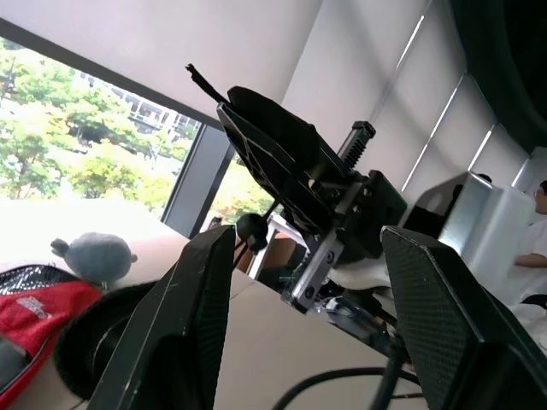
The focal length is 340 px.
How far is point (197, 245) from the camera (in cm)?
8.1
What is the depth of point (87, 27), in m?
0.589
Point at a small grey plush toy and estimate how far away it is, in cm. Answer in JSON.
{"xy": [101, 258], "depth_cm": 41.9}
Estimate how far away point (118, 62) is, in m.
0.650
